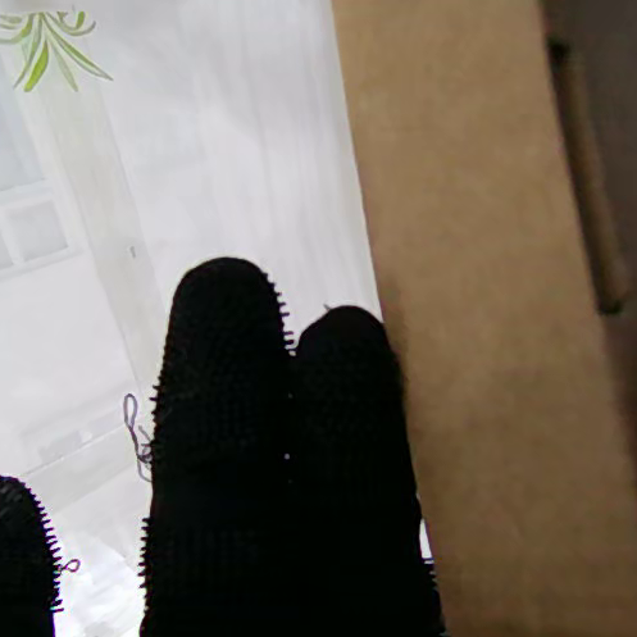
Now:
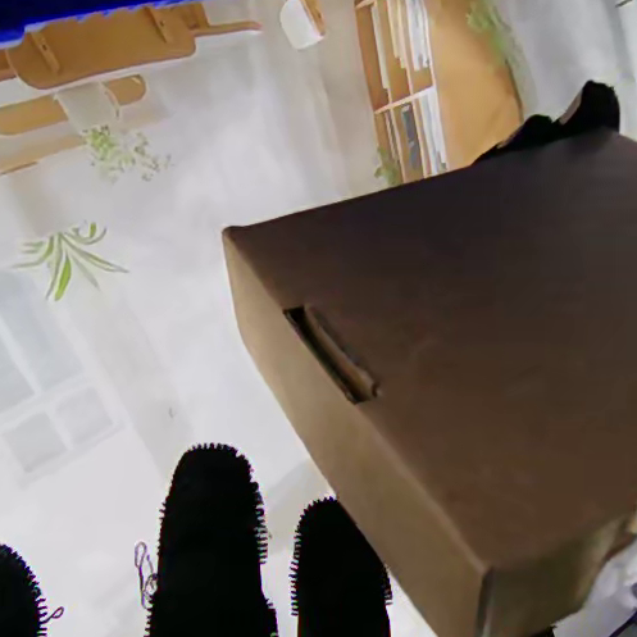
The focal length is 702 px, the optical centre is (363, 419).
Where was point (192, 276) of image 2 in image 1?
[182, 104]
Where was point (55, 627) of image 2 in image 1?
out of view
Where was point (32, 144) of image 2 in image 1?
out of view
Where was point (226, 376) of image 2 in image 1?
[199, 225]
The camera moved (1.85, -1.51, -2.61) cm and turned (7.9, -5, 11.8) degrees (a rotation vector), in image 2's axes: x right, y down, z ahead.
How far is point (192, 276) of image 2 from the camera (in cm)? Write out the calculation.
Same point in image 1: (182, 104)
Lens distortion: small
With the camera's turn undone = (182, 104) rotated by (-7.9, 5, -11.8) degrees = (206, 253)
Shift in y = 253 - 276 = -23 px
Pixels from centre = 253 - 419 = -166 px
Depth = (focal length · move down - pixels from centre · move ahead) / shift = (702 · (-1.51) - (-166) · (-2.61)) / (-23) = (-1060.02 - 433.26) / (-23) = -1493.28 / (-23) = 64.9 cm
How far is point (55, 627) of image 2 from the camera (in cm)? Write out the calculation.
Same point in image 1: out of view, so can't triangulate
Depth ≈ 54.8 cm
